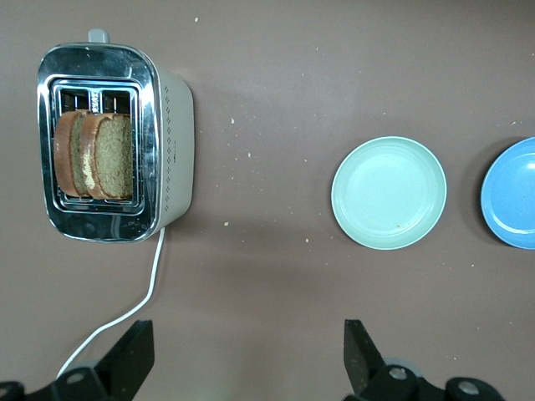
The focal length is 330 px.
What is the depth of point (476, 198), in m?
0.57
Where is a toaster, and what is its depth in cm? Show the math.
Location: (97, 75)
Edge pixels: (113, 44), (119, 242)
Size in the image = sqrt((119 - 113)^2 + (242 - 44)^2) = 198 px
Physical size ≈ 24.2 cm
Distance = focal length * physical size / size in the image = 330 * 24.2 / 198 = 40.3 cm
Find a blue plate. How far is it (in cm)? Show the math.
Location: (507, 191)
Edge pixels: (507, 149), (507, 243)
Size in the image = 243 - 149 = 94 px
Physical size ≈ 16.5 cm
Distance = focal length * physical size / size in the image = 330 * 16.5 / 94 = 57.9 cm
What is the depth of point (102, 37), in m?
0.43
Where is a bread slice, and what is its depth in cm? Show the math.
Location: (106, 133)
Edge pixels: (106, 114), (106, 199)
Size in the image = 199 - 114 = 85 px
Physical size ≈ 10.0 cm
Distance = focal length * physical size / size in the image = 330 * 10.0 / 85 = 38.8 cm
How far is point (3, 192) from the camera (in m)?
0.60
